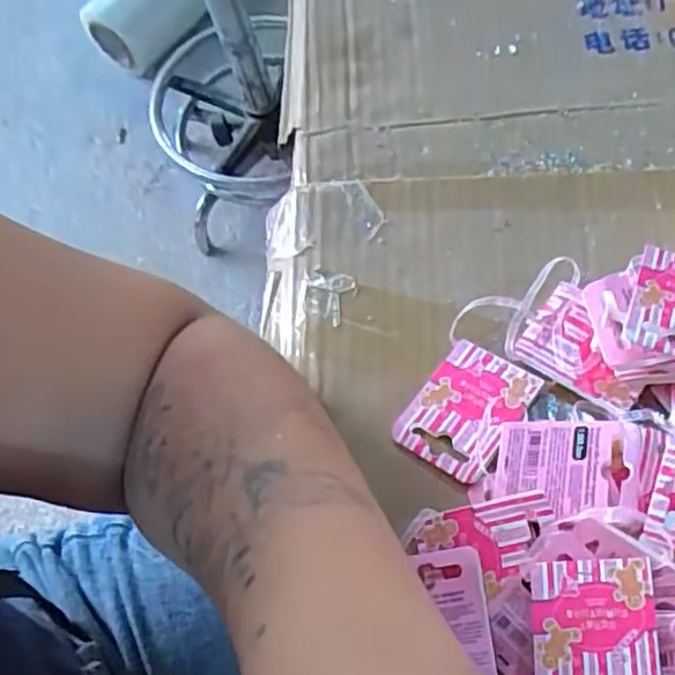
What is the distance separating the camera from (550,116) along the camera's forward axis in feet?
1.321

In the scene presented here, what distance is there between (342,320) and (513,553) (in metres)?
0.143

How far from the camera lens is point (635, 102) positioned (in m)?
0.398

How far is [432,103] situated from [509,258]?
0.112m

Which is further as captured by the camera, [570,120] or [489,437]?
[570,120]

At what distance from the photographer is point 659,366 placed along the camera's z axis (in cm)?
29.0

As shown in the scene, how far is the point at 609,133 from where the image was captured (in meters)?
0.391

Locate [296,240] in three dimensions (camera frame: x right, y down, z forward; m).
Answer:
(-0.017, -0.047, 0.394)

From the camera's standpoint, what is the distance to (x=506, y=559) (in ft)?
0.874

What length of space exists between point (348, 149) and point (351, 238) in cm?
7.4

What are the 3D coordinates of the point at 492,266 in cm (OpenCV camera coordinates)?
(8.0, -3.4, 35.8)

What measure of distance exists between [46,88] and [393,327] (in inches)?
54.44

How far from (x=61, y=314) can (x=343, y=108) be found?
0.220 metres

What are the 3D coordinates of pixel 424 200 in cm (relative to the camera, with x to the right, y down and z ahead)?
(4.9, -6.8, 38.3)

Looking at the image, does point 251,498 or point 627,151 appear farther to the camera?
point 627,151

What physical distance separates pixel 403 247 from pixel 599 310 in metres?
0.106

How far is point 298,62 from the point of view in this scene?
46.1 cm

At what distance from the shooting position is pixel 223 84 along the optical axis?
1.348m

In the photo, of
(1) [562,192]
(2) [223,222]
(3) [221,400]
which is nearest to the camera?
(3) [221,400]

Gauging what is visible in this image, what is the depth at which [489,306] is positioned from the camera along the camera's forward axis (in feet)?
1.087

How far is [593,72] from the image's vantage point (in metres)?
0.415

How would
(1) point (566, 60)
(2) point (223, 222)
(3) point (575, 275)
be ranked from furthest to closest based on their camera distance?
(2) point (223, 222) → (1) point (566, 60) → (3) point (575, 275)

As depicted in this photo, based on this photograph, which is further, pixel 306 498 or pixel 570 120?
pixel 570 120
